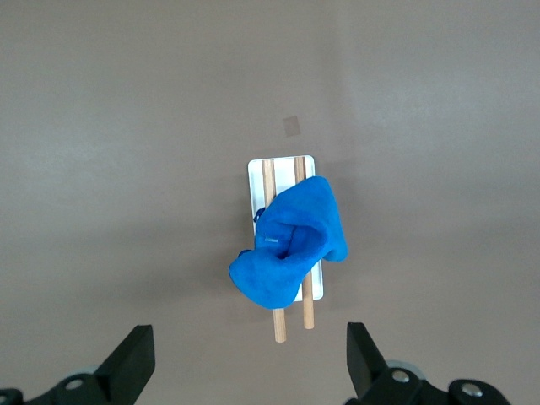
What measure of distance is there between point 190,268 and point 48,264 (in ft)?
0.800

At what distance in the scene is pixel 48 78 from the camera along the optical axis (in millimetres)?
517

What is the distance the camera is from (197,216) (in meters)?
0.543

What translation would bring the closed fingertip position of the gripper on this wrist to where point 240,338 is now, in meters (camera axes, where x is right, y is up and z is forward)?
(-0.045, -0.169, 0.405)

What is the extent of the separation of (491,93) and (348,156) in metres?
0.246

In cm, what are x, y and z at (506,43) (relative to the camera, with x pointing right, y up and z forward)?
(36.4, 25.3, 50.5)

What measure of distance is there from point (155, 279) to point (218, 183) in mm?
199

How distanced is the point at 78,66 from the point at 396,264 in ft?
2.003

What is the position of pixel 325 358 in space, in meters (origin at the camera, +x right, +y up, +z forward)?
(0.093, -0.268, 0.573)

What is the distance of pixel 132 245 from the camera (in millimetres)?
550

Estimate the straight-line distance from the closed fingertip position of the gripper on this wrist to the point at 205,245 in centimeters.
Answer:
39.8

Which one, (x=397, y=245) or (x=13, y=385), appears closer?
(x=397, y=245)

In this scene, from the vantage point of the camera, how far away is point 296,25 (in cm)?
50.5

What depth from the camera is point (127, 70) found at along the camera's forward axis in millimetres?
514

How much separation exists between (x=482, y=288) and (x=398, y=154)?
0.274m

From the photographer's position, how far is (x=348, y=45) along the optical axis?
0.507 meters

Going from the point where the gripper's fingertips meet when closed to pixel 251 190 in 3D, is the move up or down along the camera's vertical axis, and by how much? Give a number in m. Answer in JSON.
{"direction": "up", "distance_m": 0.088}

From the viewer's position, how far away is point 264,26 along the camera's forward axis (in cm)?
50.5

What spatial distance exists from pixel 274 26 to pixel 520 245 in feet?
1.769

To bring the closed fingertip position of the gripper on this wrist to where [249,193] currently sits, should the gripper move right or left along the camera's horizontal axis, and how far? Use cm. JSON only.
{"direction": "left", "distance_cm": 2.8}

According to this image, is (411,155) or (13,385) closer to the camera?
(411,155)

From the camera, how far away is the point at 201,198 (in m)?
0.539

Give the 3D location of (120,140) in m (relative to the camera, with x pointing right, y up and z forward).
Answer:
(-0.247, 0.107, 0.528)

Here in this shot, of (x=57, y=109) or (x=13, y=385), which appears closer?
(x=57, y=109)

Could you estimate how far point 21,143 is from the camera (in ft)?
1.736
